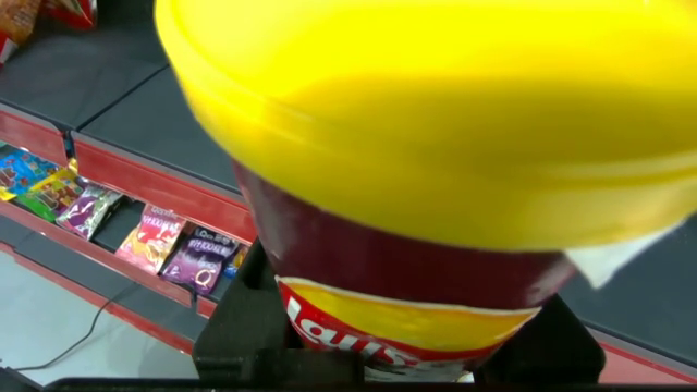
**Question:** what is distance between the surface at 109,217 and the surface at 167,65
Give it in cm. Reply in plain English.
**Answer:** Somewhere around 50.2 centimetres.

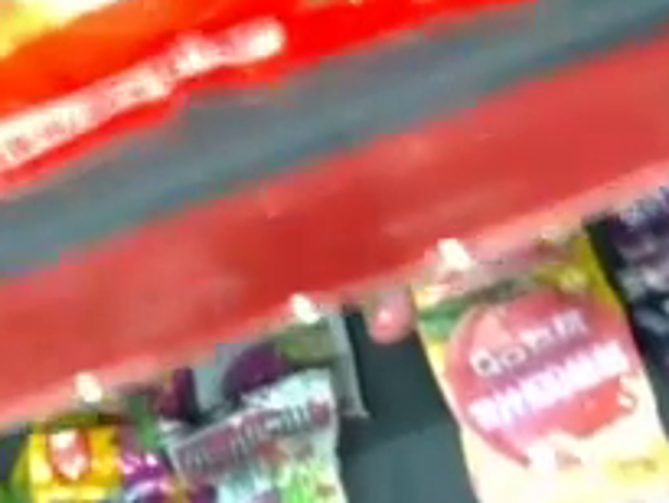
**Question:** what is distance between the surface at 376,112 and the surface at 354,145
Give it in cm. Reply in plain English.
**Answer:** Somewhere around 1.0 centimetres.

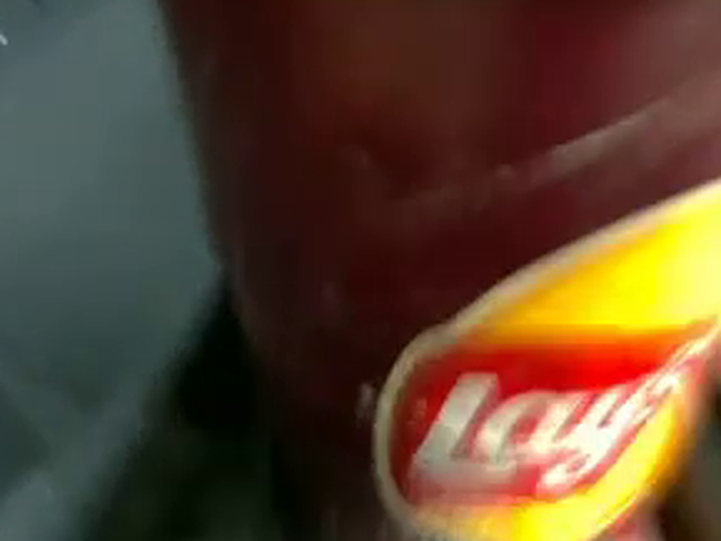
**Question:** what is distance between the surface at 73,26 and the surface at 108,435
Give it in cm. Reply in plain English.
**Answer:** Somewhere around 20.1 centimetres.

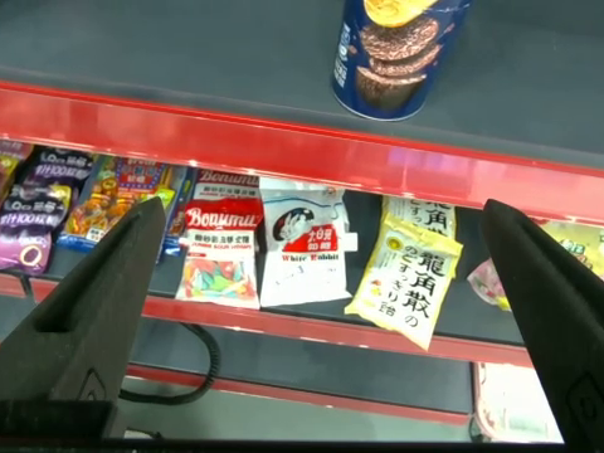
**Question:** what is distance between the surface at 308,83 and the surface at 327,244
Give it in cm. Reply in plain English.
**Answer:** Somewhere around 39.6 centimetres.

